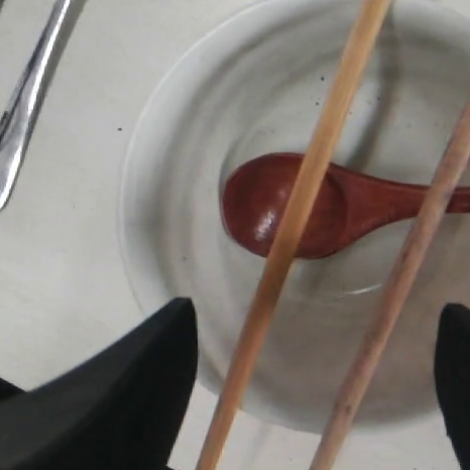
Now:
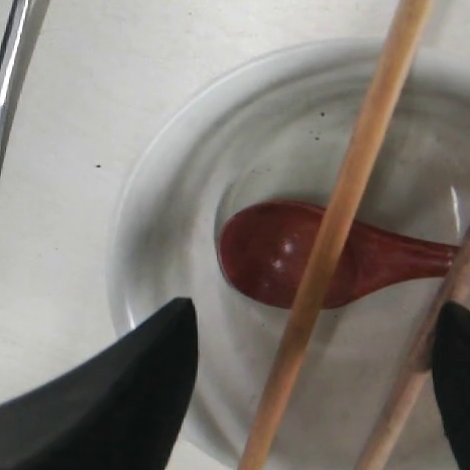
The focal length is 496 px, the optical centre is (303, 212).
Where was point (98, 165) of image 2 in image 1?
[119, 129]
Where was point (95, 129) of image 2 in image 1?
[120, 96]
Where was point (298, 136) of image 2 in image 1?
[298, 100]
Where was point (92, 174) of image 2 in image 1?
[113, 138]
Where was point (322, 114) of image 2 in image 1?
[322, 79]
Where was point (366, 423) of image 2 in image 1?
[351, 371]
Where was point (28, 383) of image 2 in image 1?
[37, 341]
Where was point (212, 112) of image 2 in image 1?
[218, 50]
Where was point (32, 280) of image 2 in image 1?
[51, 238]
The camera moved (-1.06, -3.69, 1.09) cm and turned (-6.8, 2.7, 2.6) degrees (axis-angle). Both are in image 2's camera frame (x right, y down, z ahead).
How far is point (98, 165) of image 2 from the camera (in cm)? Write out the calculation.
Match in image 1: (119, 129)
Lens distortion: small
Corrected for the turn = (119, 129) rotated by (6.8, -2.7, -2.6) degrees = (81, 74)
Parallax in y = 74 - 165 = -91 px
Pixels from centre = 74 - 212 = -138 px
Depth = (focal length * move down - pixels from centre * move ahead) / parallax = (496 * (-3.69) - (-138) * 1.09) / (-91) = (-1830.24 - (-150.42)) / (-91) = -1679.82 / (-91) = 18.5 cm
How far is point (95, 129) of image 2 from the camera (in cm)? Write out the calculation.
Match in image 1: (120, 96)
Lens distortion: small
Corrected for the turn = (120, 96) rotated by (6.8, -2.7, -2.6) degrees = (79, 38)
Parallax in y = 38 - 129 = -91 px
Pixels from centre = 38 - 212 = -174 px
Depth = (focal length * move down - pixels from centre * move ahead) / parallax = (496 * (-3.69) - (-174) * 1.09) / (-91) = (-1830.24 - (-189.66)) / (-91) = -1640.58 / (-91) = 18.0 cm
